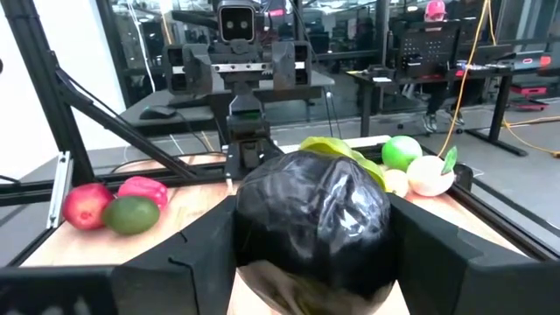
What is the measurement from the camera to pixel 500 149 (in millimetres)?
2737

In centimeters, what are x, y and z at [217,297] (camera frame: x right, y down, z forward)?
(-2.0, 4.1, 8.3)

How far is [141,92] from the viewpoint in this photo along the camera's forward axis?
11.031 ft

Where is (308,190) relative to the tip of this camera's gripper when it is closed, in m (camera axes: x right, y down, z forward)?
(-0.004, -0.008, -0.021)

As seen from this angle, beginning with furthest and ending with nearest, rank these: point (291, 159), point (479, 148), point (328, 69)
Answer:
1. point (328, 69)
2. point (479, 148)
3. point (291, 159)

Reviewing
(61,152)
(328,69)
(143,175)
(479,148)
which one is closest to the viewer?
(61,152)

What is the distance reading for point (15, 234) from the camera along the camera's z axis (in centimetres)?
49.5

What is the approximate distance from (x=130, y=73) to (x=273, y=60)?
3519 millimetres

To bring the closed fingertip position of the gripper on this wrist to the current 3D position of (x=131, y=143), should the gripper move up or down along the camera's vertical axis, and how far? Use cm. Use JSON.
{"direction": "up", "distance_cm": 4.6}

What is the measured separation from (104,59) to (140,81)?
1.415ft

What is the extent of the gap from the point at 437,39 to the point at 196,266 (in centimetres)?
252.1

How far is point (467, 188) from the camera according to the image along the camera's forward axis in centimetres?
56.5

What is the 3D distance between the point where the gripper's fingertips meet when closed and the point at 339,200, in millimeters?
24

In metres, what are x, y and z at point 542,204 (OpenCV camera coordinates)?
(1.708, 0.315, 1.874)

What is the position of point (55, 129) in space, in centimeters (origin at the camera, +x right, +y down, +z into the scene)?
(-44.8, -5.5, 54.2)

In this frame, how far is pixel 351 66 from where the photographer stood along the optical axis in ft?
11.534

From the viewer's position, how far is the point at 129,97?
3.339m

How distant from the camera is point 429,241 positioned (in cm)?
7.4

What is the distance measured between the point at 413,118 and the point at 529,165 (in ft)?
4.400

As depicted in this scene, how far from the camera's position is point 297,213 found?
84 mm

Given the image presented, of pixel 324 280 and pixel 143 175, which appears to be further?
pixel 143 175

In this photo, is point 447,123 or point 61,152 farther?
point 447,123

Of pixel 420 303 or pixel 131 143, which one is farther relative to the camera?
pixel 131 143

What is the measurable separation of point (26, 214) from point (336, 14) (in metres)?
3.475

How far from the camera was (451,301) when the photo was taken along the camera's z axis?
67 mm

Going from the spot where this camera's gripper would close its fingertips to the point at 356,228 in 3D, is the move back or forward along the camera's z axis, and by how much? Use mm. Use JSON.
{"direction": "back", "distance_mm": 25}

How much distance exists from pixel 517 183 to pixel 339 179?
8.823 feet
